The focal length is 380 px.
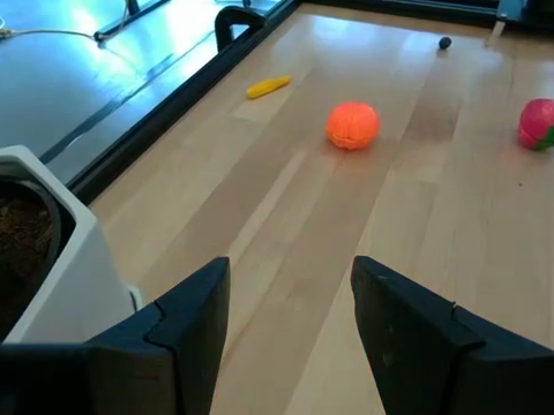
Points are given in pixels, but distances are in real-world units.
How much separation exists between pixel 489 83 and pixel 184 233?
40.5cm

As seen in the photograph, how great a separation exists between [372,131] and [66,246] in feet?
1.003

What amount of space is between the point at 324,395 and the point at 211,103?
0.343 metres

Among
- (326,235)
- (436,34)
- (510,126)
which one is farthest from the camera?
(436,34)

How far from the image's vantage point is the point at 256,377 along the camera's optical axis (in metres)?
0.240

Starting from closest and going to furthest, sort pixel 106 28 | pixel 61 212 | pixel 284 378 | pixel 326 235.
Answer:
pixel 61 212, pixel 284 378, pixel 326 235, pixel 106 28

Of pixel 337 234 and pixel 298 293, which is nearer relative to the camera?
pixel 298 293

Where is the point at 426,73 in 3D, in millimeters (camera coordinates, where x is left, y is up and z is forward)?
(-188, 170, 482)

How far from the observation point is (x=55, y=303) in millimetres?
133

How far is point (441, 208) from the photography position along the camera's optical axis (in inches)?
13.10

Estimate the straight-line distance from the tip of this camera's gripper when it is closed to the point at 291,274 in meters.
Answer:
0.183

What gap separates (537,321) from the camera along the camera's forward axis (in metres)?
0.263

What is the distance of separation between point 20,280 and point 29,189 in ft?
0.148

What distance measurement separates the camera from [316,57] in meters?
0.518

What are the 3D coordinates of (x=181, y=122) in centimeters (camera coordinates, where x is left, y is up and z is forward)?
(11.0, 9.7, 42.5)

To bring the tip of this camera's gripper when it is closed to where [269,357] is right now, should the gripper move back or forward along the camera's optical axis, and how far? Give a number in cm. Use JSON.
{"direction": "forward", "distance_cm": 13.8}

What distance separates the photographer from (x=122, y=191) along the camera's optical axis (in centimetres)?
35.3

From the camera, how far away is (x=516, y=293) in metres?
0.277

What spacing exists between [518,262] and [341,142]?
0.183 metres

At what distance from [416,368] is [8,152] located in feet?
0.650

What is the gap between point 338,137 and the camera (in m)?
0.377

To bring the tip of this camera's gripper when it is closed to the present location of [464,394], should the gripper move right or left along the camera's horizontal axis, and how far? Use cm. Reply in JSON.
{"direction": "right", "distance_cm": 2.5}

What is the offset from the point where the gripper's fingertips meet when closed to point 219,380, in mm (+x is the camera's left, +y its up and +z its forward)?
(42, -92, 128)

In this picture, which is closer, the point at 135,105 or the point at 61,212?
the point at 61,212

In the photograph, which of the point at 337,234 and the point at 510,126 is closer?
the point at 337,234

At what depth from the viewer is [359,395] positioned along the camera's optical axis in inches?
9.13

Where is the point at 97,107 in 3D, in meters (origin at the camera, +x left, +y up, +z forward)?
(0.927, 0.514, 1.879)
